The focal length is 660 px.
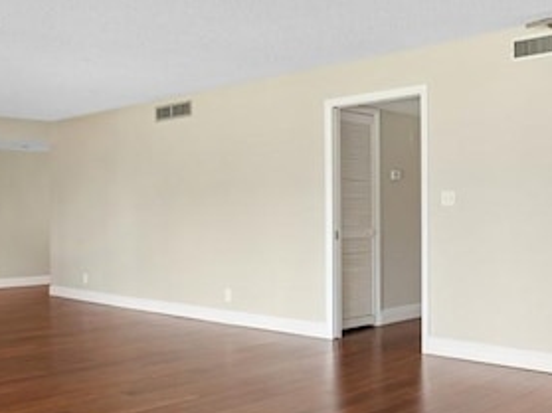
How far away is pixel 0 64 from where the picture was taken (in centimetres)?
599

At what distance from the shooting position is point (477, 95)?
5.13 m

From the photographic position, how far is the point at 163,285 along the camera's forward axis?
7848 mm

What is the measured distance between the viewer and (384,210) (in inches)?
279

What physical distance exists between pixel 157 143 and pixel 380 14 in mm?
4006

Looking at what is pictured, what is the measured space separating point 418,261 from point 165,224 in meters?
2.96

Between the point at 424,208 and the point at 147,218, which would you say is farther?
the point at 147,218

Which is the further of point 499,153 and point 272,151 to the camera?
point 272,151

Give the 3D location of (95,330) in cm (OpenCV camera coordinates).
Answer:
(-181, 125, 666)

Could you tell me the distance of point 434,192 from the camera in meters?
5.38

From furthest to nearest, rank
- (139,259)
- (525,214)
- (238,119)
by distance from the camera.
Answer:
(139,259) > (238,119) > (525,214)

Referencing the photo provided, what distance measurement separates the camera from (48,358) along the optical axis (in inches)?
212

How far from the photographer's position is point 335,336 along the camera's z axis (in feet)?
20.1

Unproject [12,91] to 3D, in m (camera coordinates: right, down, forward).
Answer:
(-2.89, -1.26, 7.31)

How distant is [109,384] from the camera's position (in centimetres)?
450

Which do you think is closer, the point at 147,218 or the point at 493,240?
the point at 493,240

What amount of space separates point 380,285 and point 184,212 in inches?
92.0

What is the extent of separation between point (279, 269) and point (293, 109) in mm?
1570

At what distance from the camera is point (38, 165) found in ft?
36.7

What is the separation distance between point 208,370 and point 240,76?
299 cm

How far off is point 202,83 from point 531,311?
154 inches

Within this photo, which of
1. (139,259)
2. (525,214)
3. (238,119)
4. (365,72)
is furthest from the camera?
(139,259)

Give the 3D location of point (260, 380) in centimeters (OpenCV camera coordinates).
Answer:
(-11, 121, 459)
